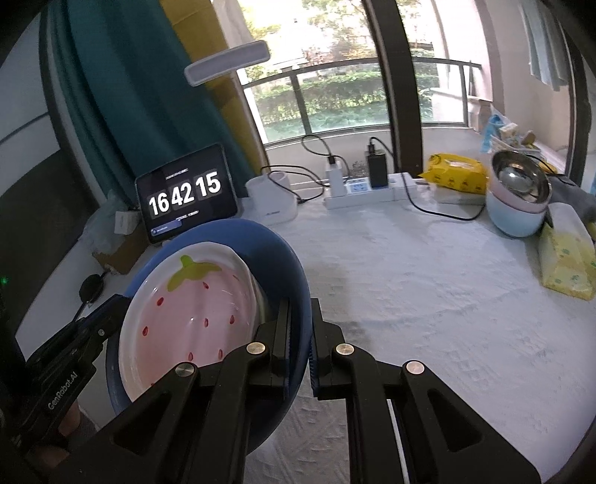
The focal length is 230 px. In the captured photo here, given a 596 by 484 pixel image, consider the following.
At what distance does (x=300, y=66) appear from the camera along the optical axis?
1.45 metres

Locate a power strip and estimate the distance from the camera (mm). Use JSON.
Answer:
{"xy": [365, 190], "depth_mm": 423}

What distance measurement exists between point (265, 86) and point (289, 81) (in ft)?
0.69

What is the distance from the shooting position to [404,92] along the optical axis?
402mm

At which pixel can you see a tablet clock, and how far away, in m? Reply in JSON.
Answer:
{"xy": [186, 193], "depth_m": 0.477}

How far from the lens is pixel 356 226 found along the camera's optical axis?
0.38 metres

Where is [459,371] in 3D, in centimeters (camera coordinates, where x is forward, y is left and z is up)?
(15.9, -16.4, -12.8)

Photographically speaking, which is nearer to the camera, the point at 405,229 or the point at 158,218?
the point at 405,229

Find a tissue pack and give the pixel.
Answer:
(566, 257)

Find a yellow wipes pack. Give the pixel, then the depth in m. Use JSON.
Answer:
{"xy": [455, 175], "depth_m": 0.335}

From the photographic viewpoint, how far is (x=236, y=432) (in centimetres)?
4.2

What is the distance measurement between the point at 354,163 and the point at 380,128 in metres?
0.42

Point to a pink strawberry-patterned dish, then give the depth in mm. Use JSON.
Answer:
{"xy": [189, 316], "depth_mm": 165}

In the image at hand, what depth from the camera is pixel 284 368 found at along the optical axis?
7.4 centimetres

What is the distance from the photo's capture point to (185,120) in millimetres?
418

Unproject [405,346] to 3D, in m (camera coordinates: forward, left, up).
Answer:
(0.205, -0.117, -0.109)

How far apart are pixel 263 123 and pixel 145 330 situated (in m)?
2.05

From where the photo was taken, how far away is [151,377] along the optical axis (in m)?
0.12

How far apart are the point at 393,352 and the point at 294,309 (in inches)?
6.34

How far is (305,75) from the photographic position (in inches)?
59.01

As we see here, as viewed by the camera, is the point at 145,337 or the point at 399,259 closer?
the point at 145,337

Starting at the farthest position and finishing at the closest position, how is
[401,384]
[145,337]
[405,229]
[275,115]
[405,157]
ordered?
[275,115] → [405,157] → [405,229] → [145,337] → [401,384]
